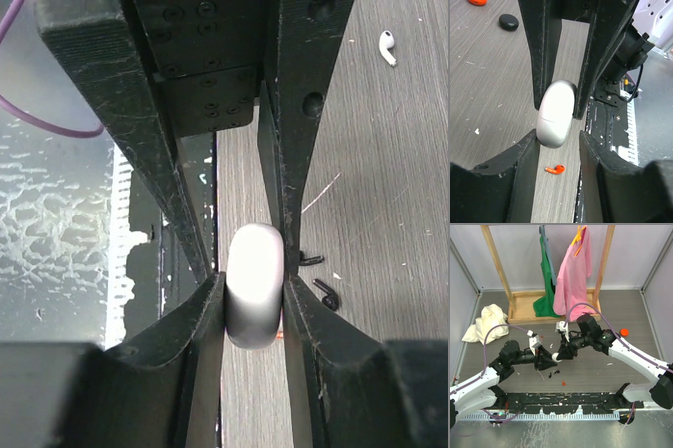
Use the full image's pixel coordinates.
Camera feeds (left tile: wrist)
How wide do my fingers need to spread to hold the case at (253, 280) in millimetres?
19 mm.
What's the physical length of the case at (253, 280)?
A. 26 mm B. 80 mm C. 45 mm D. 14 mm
C. 45 mm
